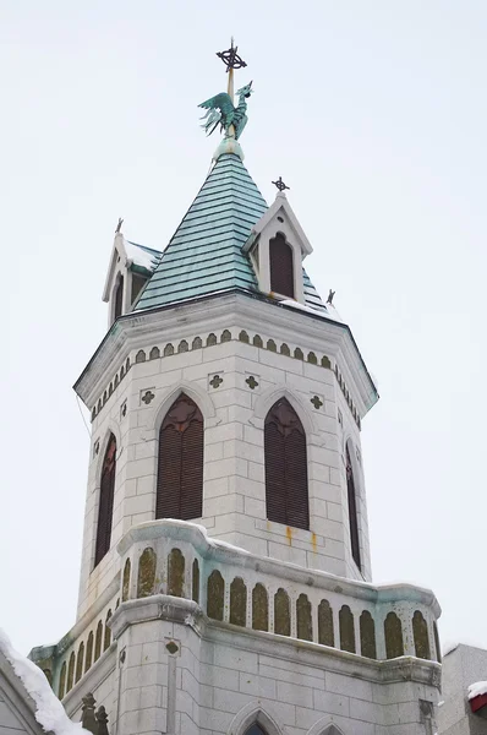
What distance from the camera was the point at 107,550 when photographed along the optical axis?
23.4m

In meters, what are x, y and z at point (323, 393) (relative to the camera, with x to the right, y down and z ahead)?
(1.33, 0.44, 24.44)

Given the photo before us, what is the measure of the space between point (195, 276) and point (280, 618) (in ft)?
24.1

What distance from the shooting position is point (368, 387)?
87.4 ft

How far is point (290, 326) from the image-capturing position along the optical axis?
979 inches

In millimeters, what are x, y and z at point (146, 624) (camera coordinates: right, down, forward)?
(-1286, 3389, 19453)

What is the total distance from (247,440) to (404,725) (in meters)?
5.05

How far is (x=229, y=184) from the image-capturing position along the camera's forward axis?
1145 inches

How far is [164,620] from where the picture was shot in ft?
63.9

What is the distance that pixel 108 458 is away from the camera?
24703 millimetres

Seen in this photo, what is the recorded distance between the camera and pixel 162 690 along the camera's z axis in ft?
61.7

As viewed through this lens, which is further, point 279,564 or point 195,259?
point 195,259

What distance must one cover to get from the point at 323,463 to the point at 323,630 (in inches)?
129

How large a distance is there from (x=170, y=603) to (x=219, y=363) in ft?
17.8

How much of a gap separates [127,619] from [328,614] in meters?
3.29

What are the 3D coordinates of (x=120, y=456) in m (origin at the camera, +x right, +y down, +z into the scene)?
(-1.98, 1.43, 23.73)

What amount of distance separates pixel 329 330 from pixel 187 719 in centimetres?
850

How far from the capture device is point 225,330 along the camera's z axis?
79.8 ft

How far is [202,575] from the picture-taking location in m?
20.6

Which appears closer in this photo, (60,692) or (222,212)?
(60,692)
